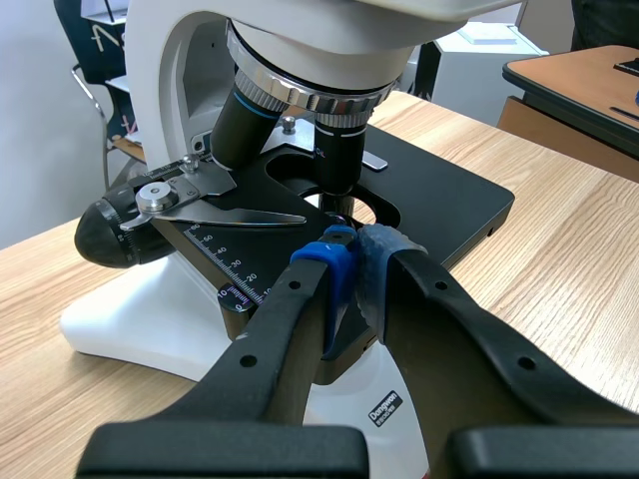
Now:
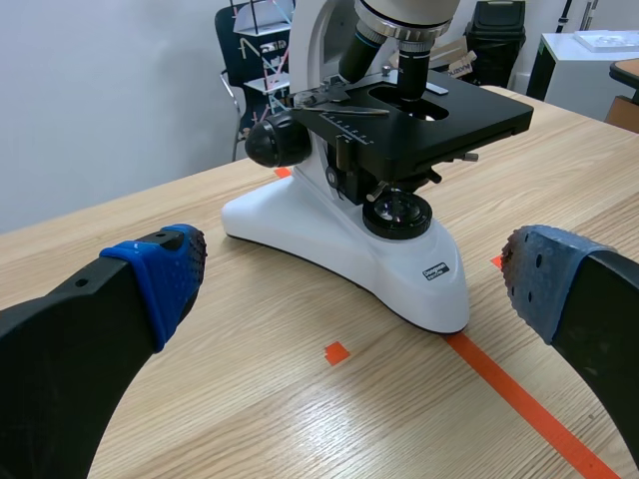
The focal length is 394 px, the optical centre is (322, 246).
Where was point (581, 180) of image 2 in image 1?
hidden
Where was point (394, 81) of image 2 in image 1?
[307, 147]
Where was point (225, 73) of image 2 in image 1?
[78, 68]
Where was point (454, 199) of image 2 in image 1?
hidden
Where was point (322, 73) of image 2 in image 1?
[188, 131]
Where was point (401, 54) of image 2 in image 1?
[319, 128]
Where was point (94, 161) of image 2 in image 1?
out of view
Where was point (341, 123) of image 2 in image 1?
[226, 255]
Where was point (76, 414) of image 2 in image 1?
on the gripper
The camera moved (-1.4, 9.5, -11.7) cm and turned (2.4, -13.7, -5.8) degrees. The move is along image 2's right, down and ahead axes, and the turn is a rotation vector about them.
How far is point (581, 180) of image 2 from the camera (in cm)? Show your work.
In image 1: hidden, so can't triangulate
Depth ~ 53.8 cm
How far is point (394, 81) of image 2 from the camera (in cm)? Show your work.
In image 1: (307, 147)
Lens distortion: small
Corrected for the turn = (307, 147) rotated by (-2.4, 13.7, 5.8) degrees = (411, 166)
Shift in y = 166 - 81 = 85 px
Pixels from centre = 166 - 246 = -80 px
Depth = (focal length * move down - pixels from centre * move ahead) / shift = (394 * 9.5 - (-80) * (-11.7)) / 85 = (3743 - 936) / 85 = 2807 / 85 = 33.0 cm
